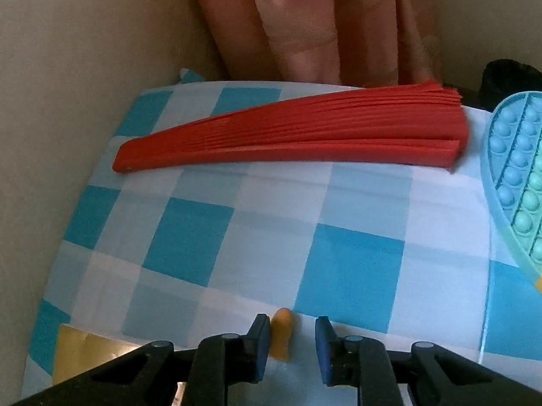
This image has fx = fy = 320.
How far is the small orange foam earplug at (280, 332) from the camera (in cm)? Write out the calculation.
Actual size ≈ 2.9 cm
Edge pixels: (277, 360), (284, 308)
Apparent size = √((284 - 277)² + (360 - 308)²) = 52 px
Distance = focal length · actual size / apparent size = 320 · 2.9 / 52 = 17.8 cm
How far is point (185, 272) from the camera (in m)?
0.195
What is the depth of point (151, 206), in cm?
21.8
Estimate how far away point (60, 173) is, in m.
0.214
